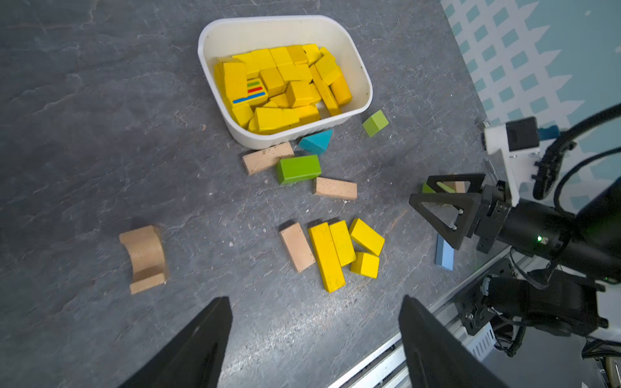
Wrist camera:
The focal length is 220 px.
Pick the one farther from the gripper's fingertips: the yellow brick seen at 365,265 or the white tub seen at 229,37?
Answer:
The white tub.
Locate the white tub seen at 229,37 first; is the yellow block seen at 326,256 on its left or right side in the image?
Answer:
Right.
Considering only the image's vertical axis, to reach the green block seen at 298,168, which way does the yellow block seen at 326,256 need to move?
Answer:
Up.
